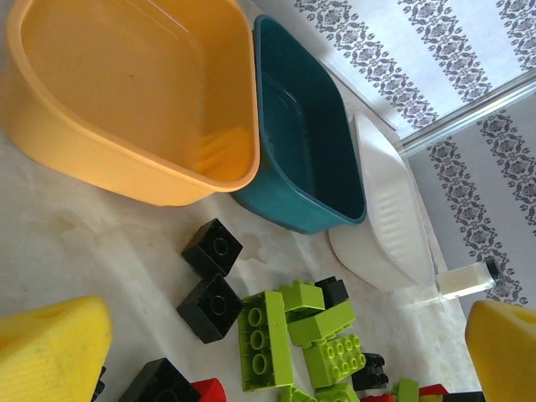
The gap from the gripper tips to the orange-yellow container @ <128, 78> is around 263 mm.
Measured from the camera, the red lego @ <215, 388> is 200 mm away.
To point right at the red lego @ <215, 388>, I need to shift 41 mm to the left and 118 mm down.
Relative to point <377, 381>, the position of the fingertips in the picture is higher.
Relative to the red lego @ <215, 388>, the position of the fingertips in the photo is higher.
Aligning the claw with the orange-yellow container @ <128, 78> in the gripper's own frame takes 129 mm to the left and 23 mm up.
